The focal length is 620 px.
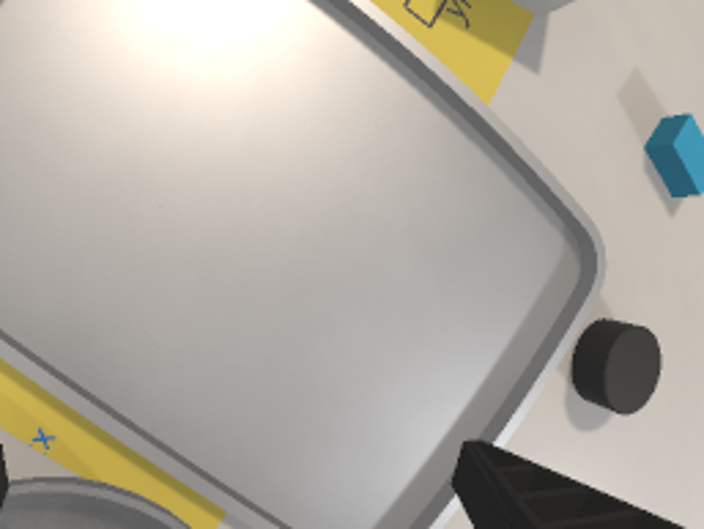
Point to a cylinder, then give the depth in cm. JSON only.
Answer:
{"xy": [617, 365], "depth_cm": 26.6}

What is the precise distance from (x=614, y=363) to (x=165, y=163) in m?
0.208

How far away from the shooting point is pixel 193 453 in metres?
0.222

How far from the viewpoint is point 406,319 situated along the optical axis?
250mm

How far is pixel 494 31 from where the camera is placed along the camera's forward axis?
0.868 ft

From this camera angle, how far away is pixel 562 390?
28.7cm

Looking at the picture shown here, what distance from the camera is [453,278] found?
0.257 m

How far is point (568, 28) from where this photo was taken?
11.06 inches

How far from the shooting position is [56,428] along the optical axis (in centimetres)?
20.6

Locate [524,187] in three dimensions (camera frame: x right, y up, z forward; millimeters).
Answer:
(77, 33, 268)

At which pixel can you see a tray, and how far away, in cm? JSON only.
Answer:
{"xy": [228, 217], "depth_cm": 22.3}

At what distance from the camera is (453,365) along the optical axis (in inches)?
10.21

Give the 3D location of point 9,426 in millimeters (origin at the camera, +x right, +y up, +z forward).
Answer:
(-125, -60, 199)
